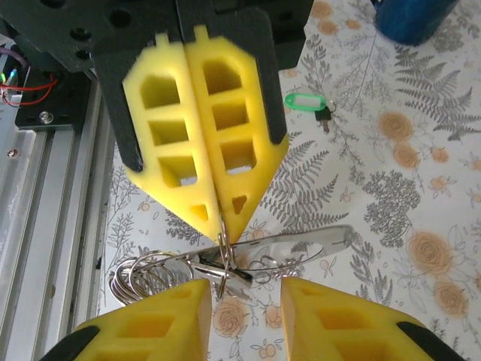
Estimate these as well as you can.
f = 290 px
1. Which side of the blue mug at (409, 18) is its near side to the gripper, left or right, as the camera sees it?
left
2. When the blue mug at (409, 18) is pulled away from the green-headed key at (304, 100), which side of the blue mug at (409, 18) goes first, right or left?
right
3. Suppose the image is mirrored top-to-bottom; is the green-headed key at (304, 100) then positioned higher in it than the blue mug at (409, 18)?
yes
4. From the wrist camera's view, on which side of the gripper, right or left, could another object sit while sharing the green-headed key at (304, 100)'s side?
right
